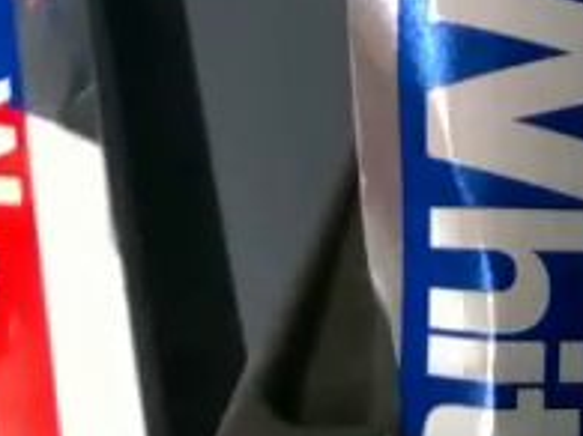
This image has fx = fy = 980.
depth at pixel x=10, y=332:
186 millimetres
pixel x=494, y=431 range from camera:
72 millimetres
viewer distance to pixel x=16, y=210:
193 millimetres
